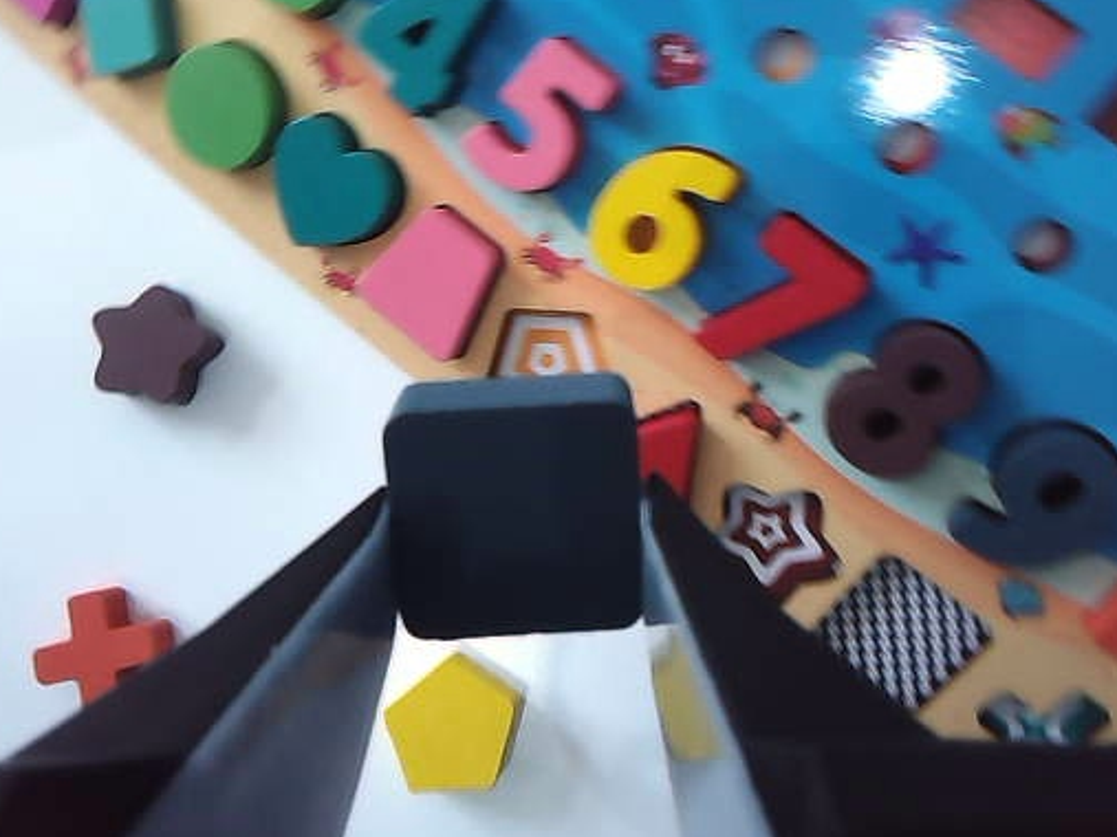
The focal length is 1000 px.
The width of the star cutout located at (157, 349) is 0.033m.
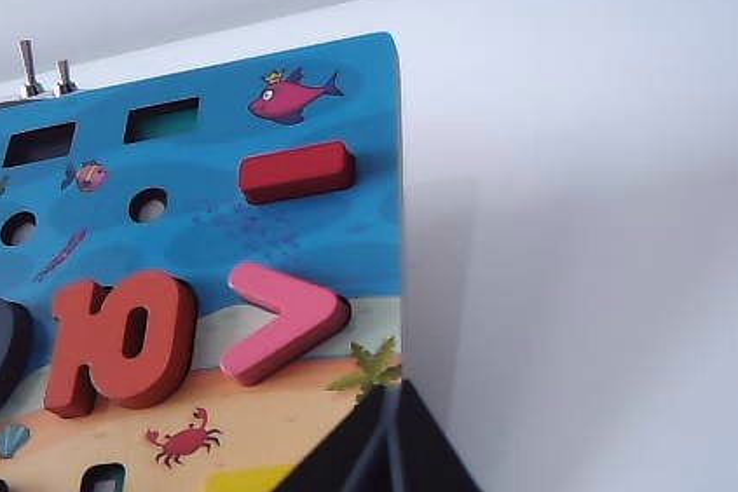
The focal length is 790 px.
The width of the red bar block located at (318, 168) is 0.014m.
